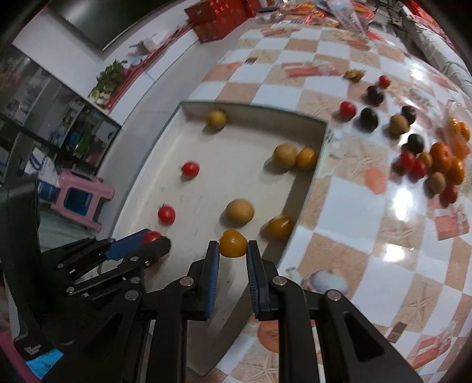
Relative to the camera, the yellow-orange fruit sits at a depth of 12 centimetres.
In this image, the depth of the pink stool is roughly 106 centimetres.
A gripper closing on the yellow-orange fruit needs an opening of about 2 centimetres.
